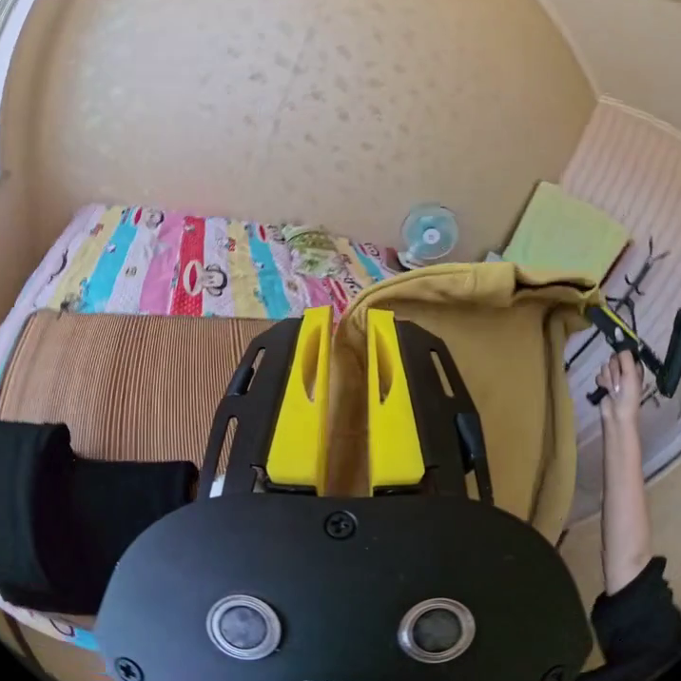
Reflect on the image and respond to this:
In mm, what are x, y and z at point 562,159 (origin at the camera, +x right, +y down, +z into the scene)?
(2232, -1768, 1689)

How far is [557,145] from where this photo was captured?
155.9 centimetres

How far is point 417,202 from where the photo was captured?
1756mm

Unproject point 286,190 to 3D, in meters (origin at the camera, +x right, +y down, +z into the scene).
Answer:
(-0.338, -0.903, 1.453)

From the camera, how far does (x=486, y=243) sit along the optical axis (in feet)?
7.424

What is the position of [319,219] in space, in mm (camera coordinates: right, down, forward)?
(-148, -797, 1654)

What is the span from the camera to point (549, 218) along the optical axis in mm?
1841

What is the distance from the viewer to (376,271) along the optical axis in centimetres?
160.3

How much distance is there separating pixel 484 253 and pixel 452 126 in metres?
1.356

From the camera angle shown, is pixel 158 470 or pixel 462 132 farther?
pixel 462 132

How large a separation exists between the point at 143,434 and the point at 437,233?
5.930 feet

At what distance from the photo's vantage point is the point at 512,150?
1.567 metres

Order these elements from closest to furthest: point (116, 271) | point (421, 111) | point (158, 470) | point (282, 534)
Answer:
point (282, 534), point (158, 470), point (116, 271), point (421, 111)

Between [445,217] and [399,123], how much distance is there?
0.684m

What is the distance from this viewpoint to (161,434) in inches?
21.86

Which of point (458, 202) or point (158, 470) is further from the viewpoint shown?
point (458, 202)

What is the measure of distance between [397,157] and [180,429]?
6.042 feet

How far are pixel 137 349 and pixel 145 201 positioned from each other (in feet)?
3.678

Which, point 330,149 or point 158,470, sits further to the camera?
point 330,149

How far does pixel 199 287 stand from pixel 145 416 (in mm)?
560

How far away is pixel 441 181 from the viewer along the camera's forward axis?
5.505 ft

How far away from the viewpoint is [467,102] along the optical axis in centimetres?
123.1

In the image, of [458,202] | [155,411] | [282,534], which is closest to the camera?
[282,534]
